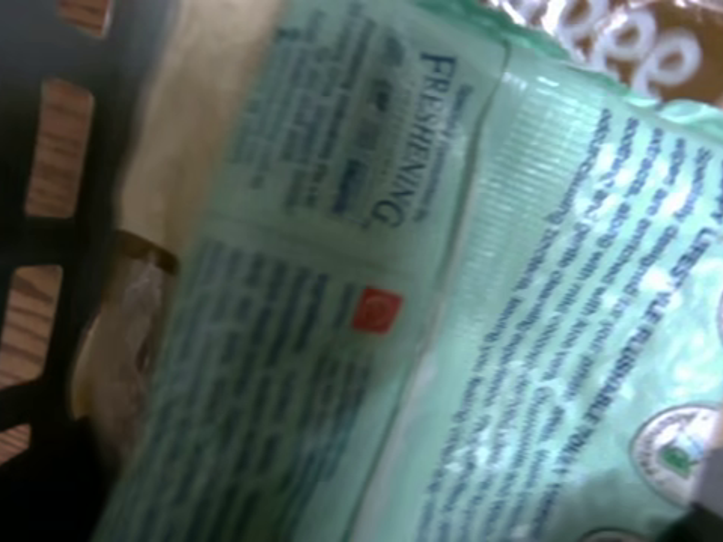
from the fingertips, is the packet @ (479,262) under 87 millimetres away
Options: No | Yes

Yes

